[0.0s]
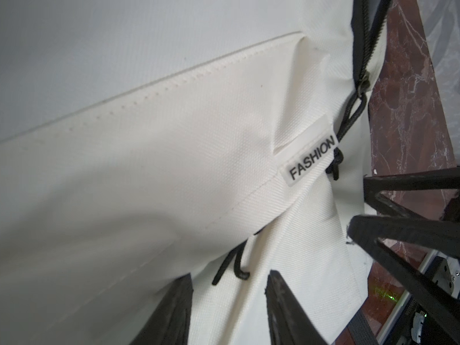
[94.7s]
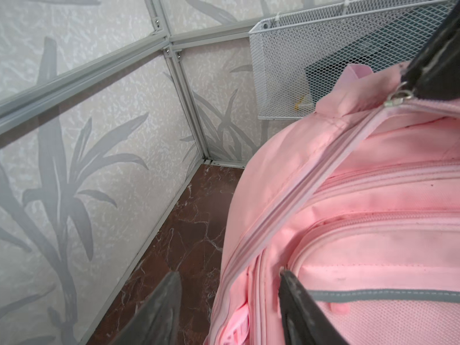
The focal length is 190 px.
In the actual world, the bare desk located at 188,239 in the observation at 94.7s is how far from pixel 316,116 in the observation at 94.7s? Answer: 464 mm
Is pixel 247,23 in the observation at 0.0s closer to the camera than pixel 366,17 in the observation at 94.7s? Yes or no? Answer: yes
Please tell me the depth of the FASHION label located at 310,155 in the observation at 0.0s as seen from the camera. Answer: 113 mm
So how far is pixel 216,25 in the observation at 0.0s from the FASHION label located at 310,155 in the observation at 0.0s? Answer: 78 mm
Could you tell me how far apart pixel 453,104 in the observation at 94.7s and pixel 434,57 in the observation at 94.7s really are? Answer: 23 mm
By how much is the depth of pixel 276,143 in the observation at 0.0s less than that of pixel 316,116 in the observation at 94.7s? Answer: 31 mm
